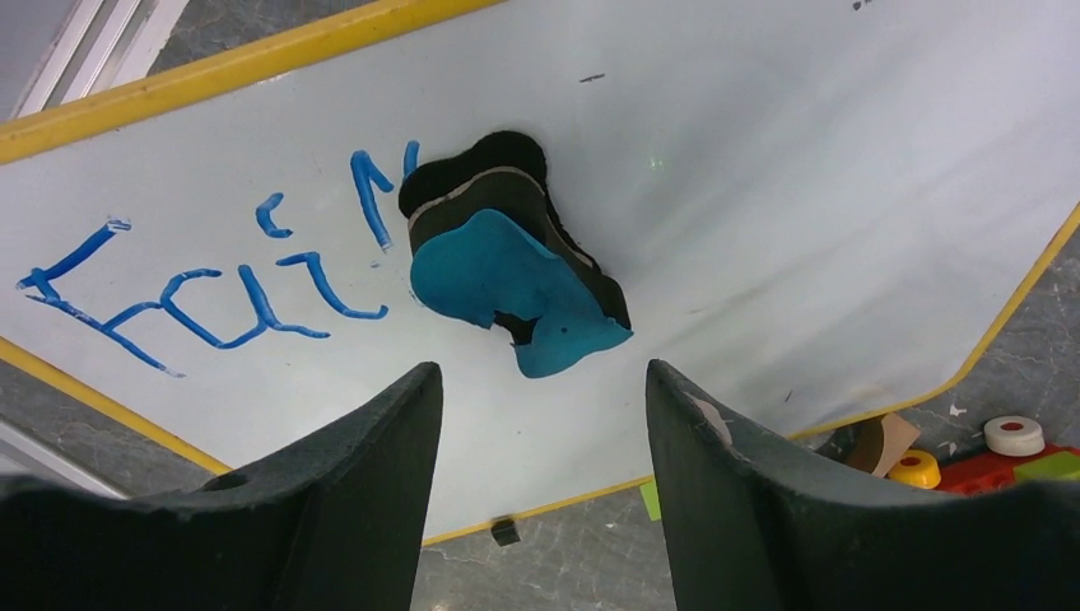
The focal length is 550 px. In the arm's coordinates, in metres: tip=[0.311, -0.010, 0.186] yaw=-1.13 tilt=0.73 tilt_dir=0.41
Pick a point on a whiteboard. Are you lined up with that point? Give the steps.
Whiteboard: pixel (815, 152)
Going straight down, the gripper lands at: (540, 359)
Gap right in the picture ~ 0.080 m
Gap up in the picture ~ 0.061 m
Picture right, in the arm's axes = (cos(yaw), sin(yaw)) = (cos(-1.13), sin(-1.13)) = (0.427, -0.904)
Picture up, in the arm's axes = (-sin(yaw), cos(yaw)) = (0.904, 0.427)
Move = gap right * picture right + gap up * picture up = 0.080 * (0.427, -0.904) + 0.061 * (0.904, 0.427) = (0.089, -0.046) m
New position = tip + move = (0.311, -0.010) + (0.089, -0.046) = (0.400, -0.056) m
Length of the move = sqrt(0.089**2 + (-0.046)**2) = 0.100 m
Lined up (within 0.02 m)? 0.100 >= 0.02, so no
